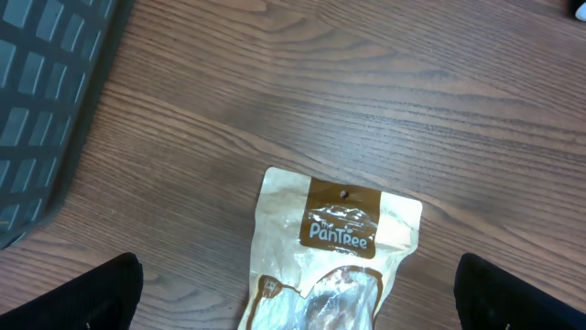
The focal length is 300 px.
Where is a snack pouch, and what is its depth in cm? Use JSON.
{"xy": [338, 228], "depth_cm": 26.8}
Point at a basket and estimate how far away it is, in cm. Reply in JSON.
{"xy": [37, 101], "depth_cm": 20.0}
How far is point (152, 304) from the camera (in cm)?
29.3
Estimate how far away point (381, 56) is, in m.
0.286
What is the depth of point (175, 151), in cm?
28.7
